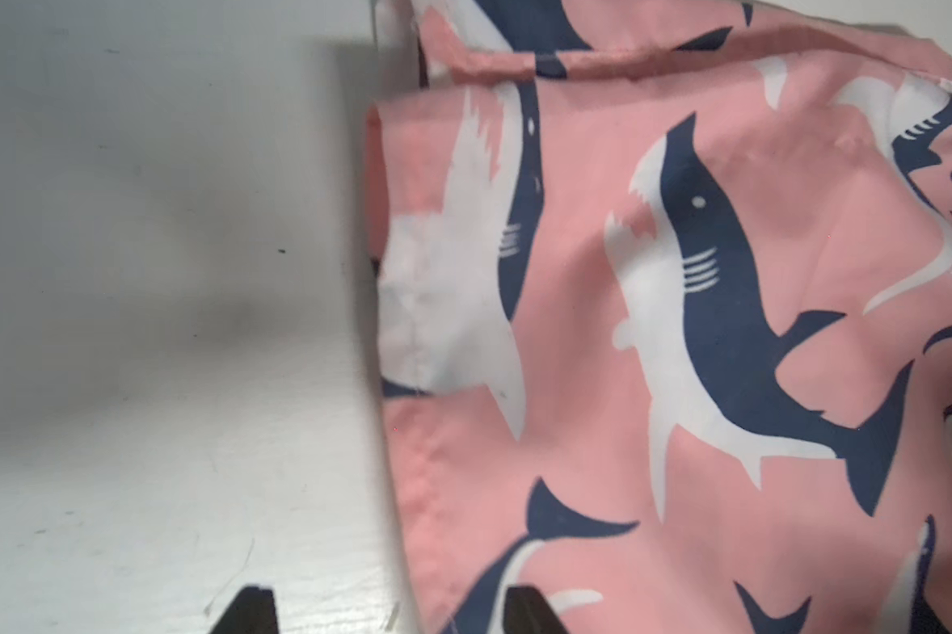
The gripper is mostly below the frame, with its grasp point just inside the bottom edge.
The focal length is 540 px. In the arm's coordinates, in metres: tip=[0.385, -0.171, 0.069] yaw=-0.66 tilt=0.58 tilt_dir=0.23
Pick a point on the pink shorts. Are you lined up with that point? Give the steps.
Pink shorts: at (721, 330)
Where the gripper would land: (319, 499)
Gap right in the image ≈ 0.132 m
Gap up in the image ≈ 0.038 m
Image right, in the arm's axes = (cos(yaw), sin(yaw)) = (cos(-0.66), sin(-0.66)) = (0.790, -0.613)
Image up, in the arm's axes = (-sin(yaw), cos(yaw)) = (0.613, 0.790)
Move = gap right × image right + gap up × image up = 0.132 × (0.790, -0.613) + 0.038 × (0.613, 0.790) = (0.128, -0.051) m
New position = tip + move = (0.385, -0.171) + (0.128, -0.051) = (0.513, -0.222) m
Distance to move = √(0.128² + (-0.051)²) = 0.138 m
Lined up (within 0.02 m)? 0.138 ≥ 0.02, so no
